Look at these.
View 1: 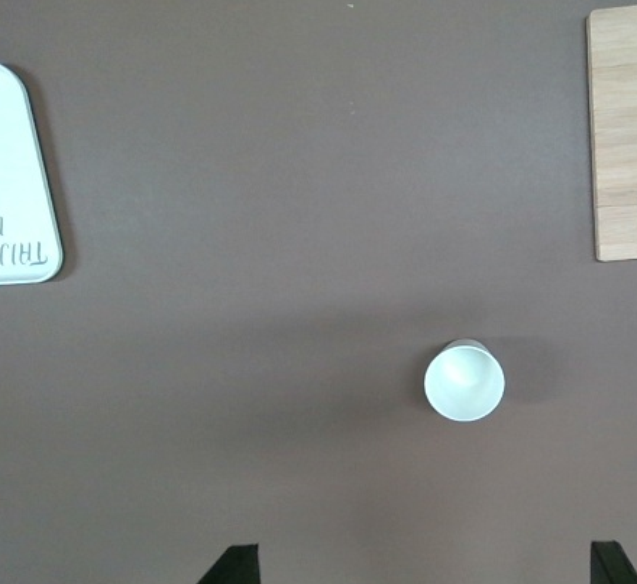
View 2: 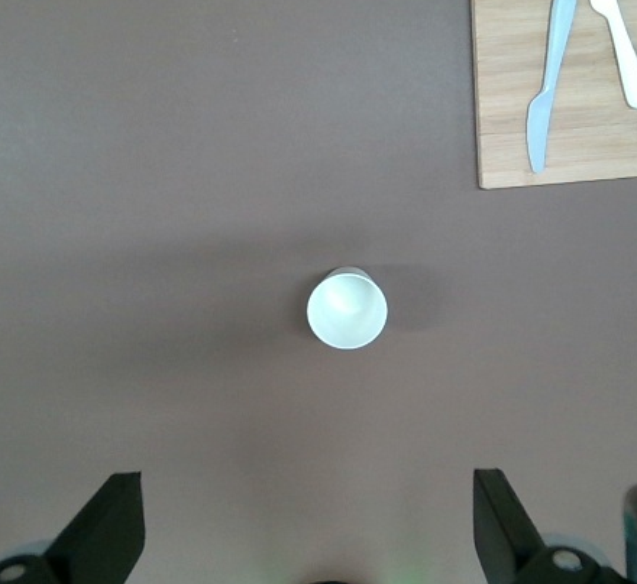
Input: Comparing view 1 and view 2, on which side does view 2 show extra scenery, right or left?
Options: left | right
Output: right
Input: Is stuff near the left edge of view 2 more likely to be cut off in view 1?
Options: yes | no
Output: no
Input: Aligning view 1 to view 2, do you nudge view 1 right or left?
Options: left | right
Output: left
